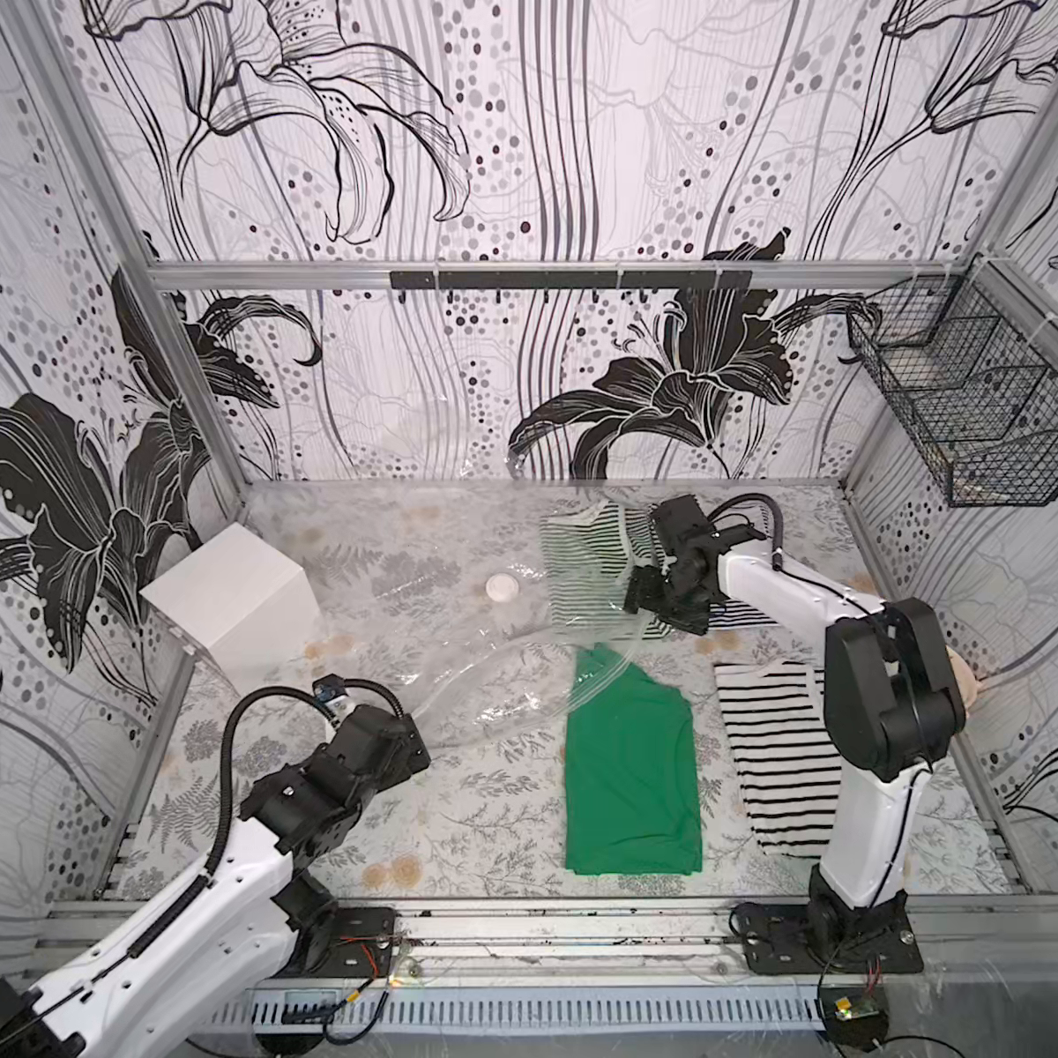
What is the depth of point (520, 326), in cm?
103.0
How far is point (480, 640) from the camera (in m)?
1.019
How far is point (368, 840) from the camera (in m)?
0.831
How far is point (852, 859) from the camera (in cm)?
62.2
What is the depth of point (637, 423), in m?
1.177
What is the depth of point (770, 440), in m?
1.210
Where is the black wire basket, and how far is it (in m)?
(991, 383), 0.918 m
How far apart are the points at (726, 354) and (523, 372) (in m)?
0.340
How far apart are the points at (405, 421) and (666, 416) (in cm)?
47.3
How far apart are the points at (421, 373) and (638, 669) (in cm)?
60.3
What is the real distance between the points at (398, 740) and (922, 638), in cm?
48.7
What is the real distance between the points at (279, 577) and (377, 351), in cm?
40.4
